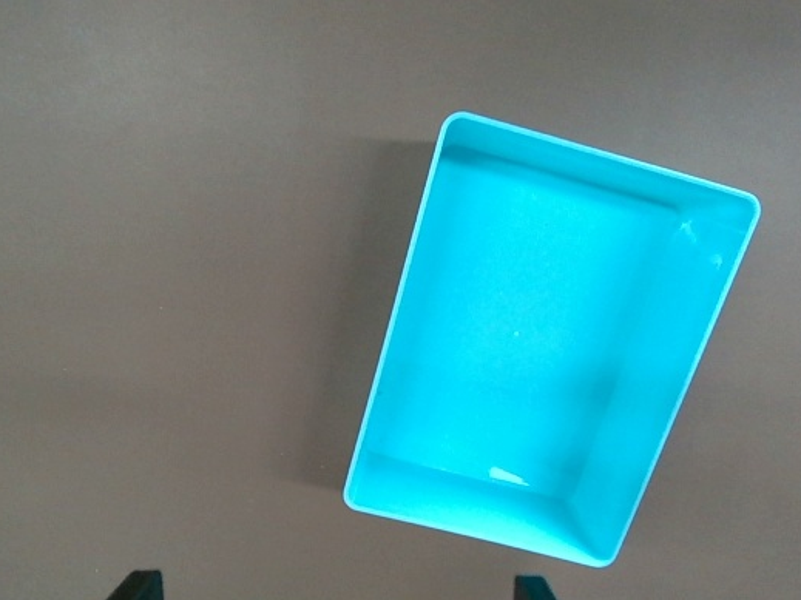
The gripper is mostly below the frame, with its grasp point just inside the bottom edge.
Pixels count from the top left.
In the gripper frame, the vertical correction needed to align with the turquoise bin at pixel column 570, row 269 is 10.8 cm up.
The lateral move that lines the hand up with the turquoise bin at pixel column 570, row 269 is 18.3 cm right.
